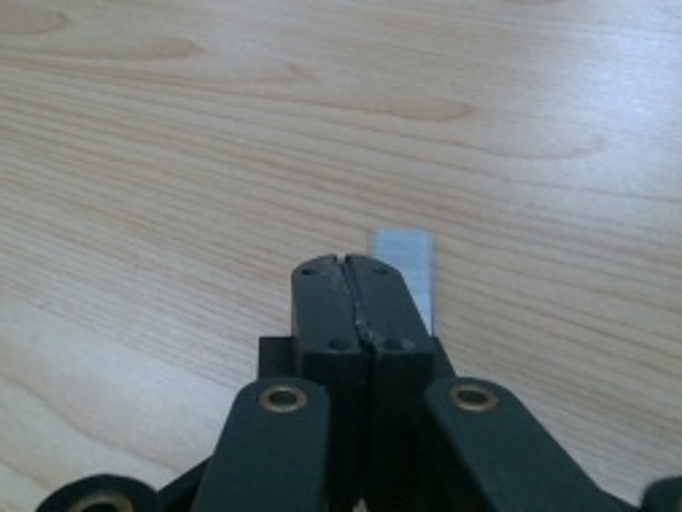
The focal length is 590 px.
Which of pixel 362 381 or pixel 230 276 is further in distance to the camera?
pixel 230 276

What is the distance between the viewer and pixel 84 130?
0.524 ft

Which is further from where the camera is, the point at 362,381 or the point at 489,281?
the point at 489,281

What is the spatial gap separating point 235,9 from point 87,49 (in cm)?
4.9

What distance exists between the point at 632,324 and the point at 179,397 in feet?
0.305

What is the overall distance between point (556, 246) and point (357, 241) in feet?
0.145

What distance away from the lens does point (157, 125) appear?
16.0cm

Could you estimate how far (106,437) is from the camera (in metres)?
0.110

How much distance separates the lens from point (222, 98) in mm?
166

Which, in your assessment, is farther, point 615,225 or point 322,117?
point 322,117

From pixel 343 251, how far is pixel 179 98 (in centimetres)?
7.2

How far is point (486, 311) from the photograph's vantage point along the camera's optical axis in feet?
0.411

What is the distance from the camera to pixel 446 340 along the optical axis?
12.1 cm

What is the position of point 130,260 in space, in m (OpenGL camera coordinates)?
(-0.049, -0.001, -0.134)

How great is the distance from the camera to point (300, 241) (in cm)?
13.7

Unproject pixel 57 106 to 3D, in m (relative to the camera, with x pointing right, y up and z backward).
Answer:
(-0.083, 0.044, -0.166)

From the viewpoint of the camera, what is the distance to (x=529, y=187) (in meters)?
0.144

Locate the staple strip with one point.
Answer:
(405,268)
